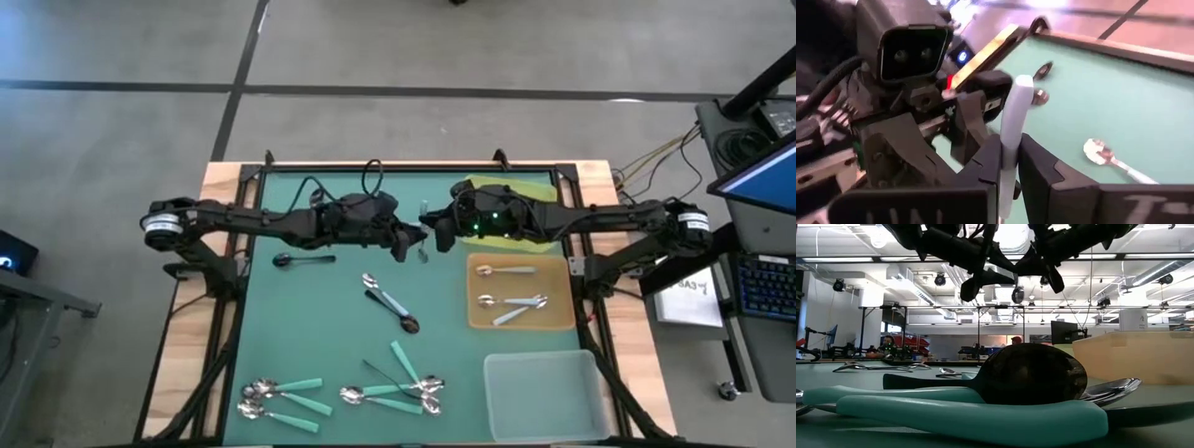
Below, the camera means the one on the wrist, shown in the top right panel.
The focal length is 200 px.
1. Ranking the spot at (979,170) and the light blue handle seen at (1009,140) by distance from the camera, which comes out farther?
the light blue handle seen at (1009,140)
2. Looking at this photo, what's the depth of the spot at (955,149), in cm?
15.9 centimeters
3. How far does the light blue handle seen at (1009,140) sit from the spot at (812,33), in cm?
16.0 centimeters
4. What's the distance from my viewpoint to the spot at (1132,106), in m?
0.324 meters
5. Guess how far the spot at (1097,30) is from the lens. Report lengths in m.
1.689 meters
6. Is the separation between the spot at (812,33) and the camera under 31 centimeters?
yes
